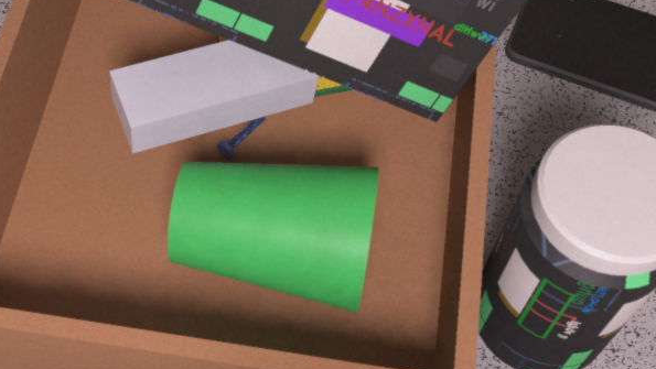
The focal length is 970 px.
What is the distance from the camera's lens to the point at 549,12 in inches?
24.45

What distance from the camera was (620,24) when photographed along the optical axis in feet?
2.03

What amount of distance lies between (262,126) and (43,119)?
0.13 m

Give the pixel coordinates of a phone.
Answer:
(632,55)

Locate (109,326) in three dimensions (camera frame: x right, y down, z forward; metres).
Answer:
(-0.097, 0.063, 0.427)

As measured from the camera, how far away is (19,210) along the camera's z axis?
1.752 ft

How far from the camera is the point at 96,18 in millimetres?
606

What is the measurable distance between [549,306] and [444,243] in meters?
0.11

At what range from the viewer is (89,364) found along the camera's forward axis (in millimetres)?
451

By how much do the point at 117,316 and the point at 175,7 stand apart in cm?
16.4

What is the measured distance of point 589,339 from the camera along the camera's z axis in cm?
45.6

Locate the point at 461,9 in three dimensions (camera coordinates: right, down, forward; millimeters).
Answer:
(65, -86, 483)

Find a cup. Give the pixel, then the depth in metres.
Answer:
[277, 226], 0.464 metres

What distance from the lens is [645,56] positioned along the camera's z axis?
0.61 meters

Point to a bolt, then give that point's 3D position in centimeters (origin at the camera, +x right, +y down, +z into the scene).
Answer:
[237,139], at (-5.2, -2.6, 55.7)

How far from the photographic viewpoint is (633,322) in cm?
52.6

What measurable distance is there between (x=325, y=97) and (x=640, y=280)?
24.0cm

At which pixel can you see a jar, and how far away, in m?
(584, 248), 0.393 m
